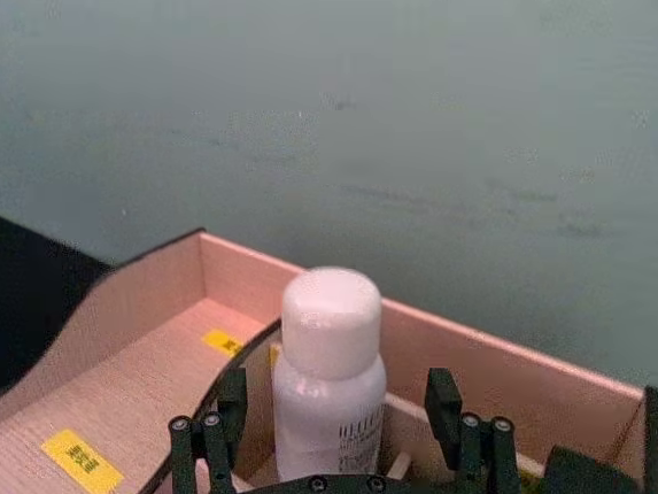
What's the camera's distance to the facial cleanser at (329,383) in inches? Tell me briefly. About 6.2 inches from the camera.
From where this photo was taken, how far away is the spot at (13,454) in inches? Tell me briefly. Somewhere near 8.5 inches.
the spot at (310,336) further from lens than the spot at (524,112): No.
